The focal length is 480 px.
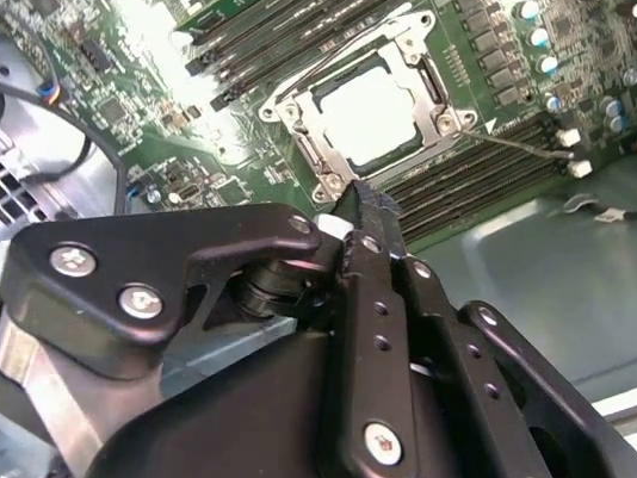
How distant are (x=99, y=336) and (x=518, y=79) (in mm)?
242

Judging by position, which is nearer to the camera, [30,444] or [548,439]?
[548,439]

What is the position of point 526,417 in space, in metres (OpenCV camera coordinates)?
(0.045, 0.039, 0.101)

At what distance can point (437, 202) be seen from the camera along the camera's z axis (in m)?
0.276

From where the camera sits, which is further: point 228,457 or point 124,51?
point 124,51

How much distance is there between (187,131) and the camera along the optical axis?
0.267m

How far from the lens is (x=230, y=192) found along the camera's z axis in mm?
283

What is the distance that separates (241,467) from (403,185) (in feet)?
0.756

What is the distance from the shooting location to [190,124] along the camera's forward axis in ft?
0.870

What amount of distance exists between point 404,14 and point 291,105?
0.072 metres

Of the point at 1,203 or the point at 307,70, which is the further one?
the point at 1,203

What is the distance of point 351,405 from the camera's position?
65 millimetres

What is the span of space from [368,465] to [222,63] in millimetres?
227

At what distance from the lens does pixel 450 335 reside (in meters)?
0.094

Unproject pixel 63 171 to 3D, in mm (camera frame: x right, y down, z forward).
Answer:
(-153, -41, 287)

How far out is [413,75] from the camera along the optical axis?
0.239 meters

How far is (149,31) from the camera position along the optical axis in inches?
9.56

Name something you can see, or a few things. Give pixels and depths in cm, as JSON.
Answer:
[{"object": "thin metal lever", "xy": [521, 147], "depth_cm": 25.6}, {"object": "cpu cover", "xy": [300, 122], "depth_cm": 25.7}]
